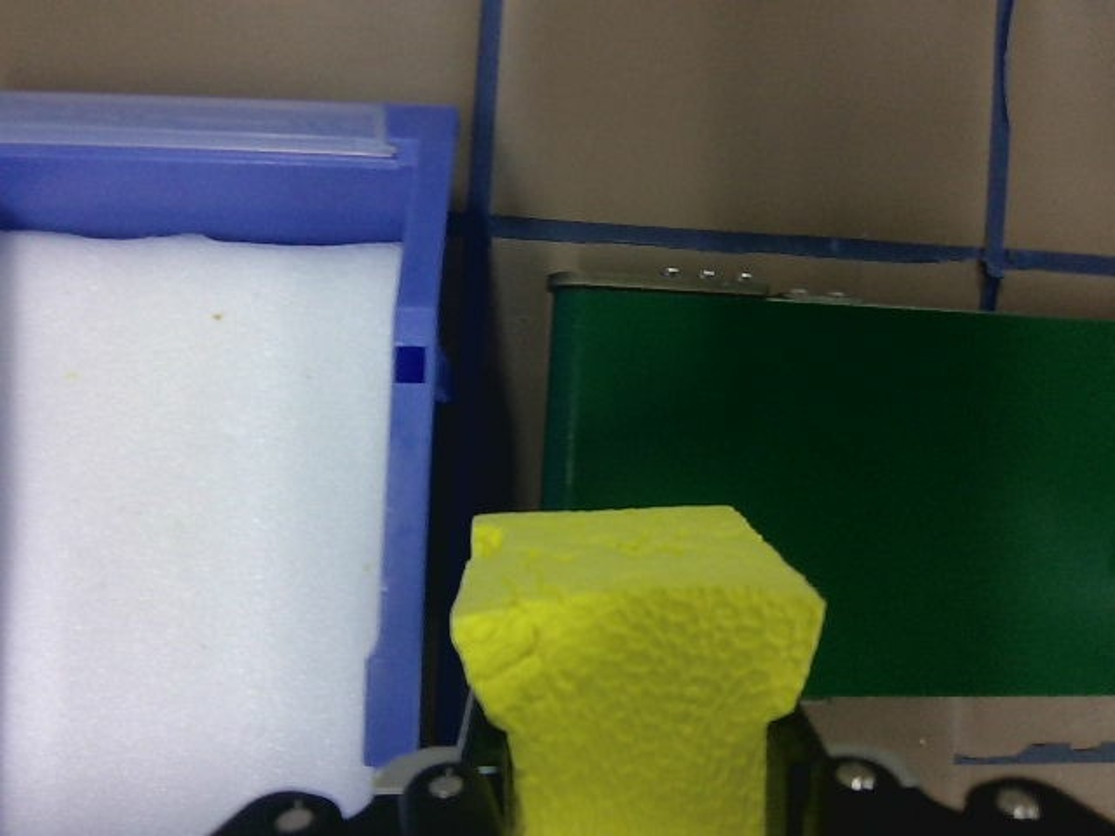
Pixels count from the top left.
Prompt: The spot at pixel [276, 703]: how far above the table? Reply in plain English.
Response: Its height is 33 mm.

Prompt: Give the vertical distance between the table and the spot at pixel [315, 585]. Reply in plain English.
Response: Its height is 33 mm.

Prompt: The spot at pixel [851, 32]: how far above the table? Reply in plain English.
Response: Its height is 0 mm.

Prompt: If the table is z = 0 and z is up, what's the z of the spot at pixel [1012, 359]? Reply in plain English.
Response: It's 67 mm up.

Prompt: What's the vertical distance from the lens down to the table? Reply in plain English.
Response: It's 360 mm up.

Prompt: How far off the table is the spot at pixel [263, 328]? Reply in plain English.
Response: It's 33 mm up.

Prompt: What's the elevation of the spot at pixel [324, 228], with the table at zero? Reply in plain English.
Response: It's 35 mm up.

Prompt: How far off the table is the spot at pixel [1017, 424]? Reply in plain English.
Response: It's 66 mm up.

